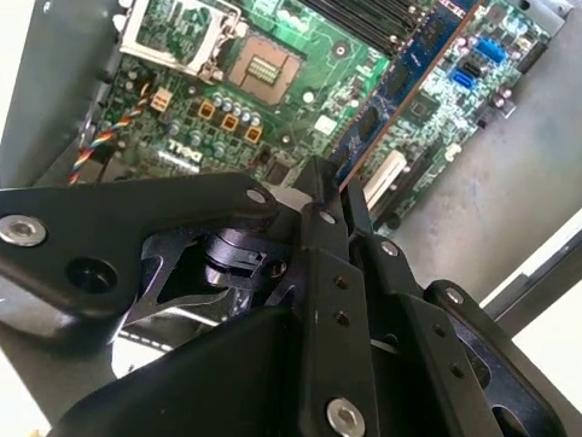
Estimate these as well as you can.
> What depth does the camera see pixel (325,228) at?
~4.7in
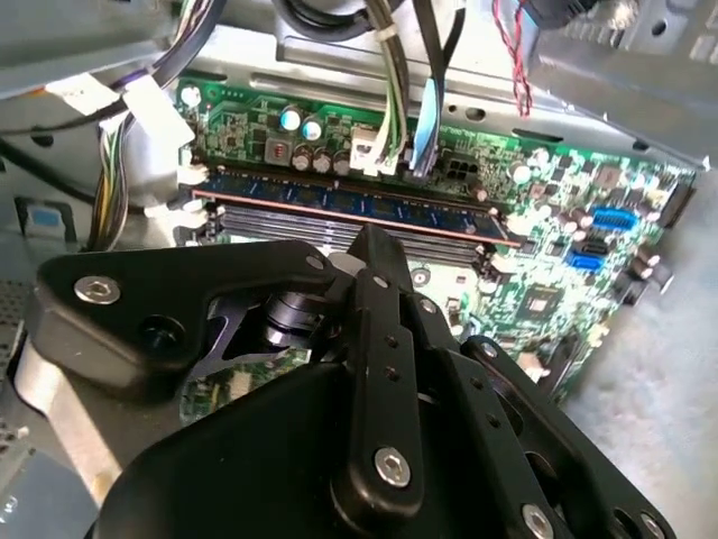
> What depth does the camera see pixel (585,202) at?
~8.6in
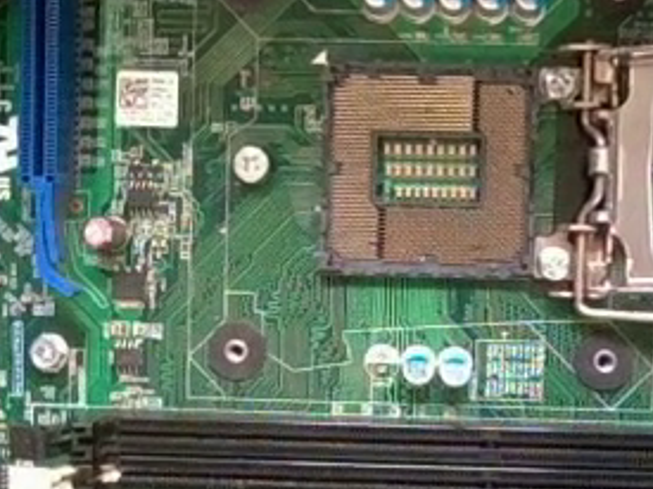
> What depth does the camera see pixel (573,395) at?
~7.3in
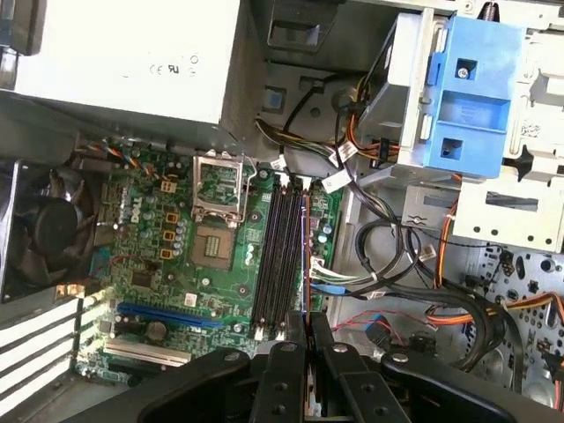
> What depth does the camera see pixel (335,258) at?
~13.9in
